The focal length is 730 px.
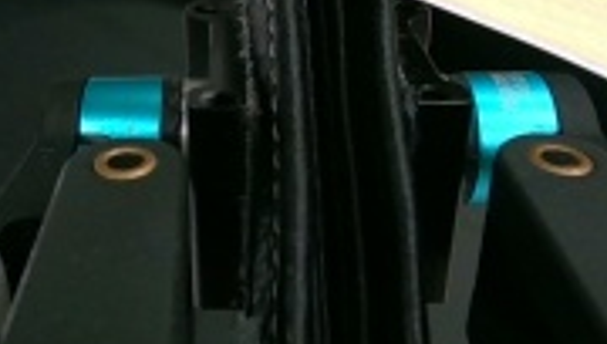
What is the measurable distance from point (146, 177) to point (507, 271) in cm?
3.8

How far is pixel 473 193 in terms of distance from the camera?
0.301ft

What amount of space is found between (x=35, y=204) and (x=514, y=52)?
20.5cm

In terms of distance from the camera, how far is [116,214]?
0.069m

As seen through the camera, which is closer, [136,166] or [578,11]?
[136,166]

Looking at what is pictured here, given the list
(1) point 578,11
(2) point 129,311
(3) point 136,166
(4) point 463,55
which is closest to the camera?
(2) point 129,311

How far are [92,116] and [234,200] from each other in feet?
0.069

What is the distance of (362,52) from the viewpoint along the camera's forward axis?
86mm

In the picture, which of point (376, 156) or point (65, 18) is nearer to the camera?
point (376, 156)

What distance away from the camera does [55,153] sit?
8.9cm

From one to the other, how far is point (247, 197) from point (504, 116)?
0.033 metres

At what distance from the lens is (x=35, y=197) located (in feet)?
0.267

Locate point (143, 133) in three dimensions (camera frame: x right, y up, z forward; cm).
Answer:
(-2.0, 0.5, 9.1)

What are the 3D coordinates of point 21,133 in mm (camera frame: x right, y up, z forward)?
(-97, 13, 245)

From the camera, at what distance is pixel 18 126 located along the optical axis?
24.7 centimetres

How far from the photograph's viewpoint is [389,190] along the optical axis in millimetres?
83

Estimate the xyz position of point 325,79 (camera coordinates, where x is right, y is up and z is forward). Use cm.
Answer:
(0.2, 1.1, 8.7)

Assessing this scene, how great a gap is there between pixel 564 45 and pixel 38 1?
22.0cm

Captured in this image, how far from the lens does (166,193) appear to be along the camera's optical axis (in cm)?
7.3

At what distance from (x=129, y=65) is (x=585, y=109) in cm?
20.2

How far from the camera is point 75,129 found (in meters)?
0.091

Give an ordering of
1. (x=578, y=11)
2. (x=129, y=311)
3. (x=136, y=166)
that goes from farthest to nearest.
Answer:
(x=578, y=11) → (x=136, y=166) → (x=129, y=311)
